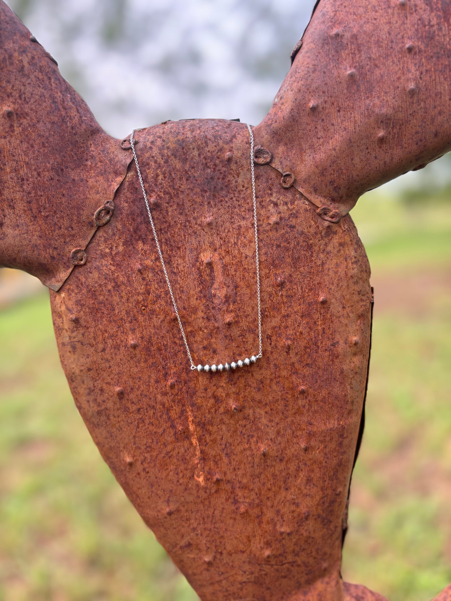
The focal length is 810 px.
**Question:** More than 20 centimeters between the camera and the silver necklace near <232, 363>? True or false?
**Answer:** True.

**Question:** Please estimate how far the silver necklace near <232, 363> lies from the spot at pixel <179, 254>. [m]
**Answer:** ~0.073 meters.

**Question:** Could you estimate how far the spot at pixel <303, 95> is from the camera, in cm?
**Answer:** ~47.8 centimeters.

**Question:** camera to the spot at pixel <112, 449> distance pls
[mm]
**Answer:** ~506 millimeters.

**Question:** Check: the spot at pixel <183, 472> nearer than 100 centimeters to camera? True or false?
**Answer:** True.

